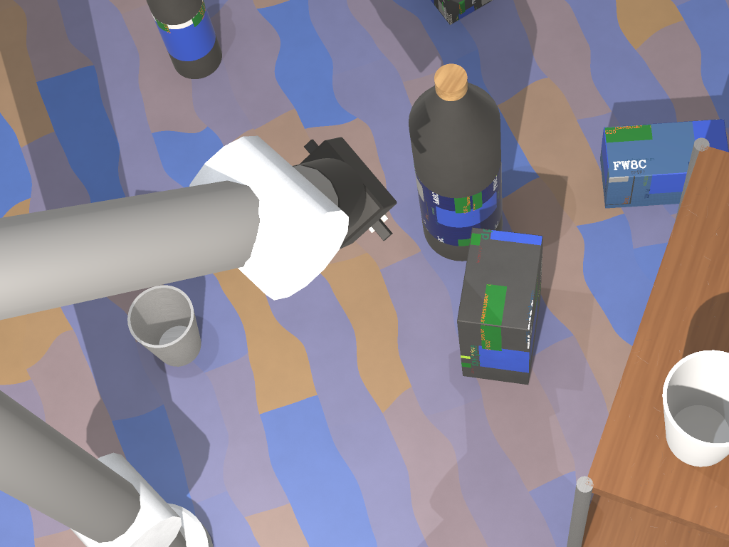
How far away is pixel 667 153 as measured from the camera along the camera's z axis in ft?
4.835

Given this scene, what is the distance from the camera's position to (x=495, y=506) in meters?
1.416

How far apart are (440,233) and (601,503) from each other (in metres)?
0.326

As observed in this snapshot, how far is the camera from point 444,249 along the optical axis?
1512mm

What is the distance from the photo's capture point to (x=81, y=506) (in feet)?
3.634

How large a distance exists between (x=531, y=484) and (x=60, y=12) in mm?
820

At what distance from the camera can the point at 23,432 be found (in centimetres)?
97.1

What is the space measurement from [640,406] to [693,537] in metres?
0.293

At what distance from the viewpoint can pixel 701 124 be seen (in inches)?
58.40

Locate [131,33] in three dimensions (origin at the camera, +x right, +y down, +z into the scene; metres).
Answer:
(-0.283, -0.292, 1.692)

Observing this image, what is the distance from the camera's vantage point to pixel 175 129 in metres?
1.632

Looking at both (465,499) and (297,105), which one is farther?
(297,105)

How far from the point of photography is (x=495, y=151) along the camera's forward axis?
134.2 centimetres

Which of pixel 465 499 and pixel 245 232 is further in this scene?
pixel 465 499

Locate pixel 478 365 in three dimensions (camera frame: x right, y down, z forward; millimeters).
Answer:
(117, 95, 1436)

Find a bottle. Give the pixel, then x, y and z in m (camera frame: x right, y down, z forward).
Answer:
(456,161), at (0.087, -0.106, 1.316)

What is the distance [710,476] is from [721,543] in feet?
0.932
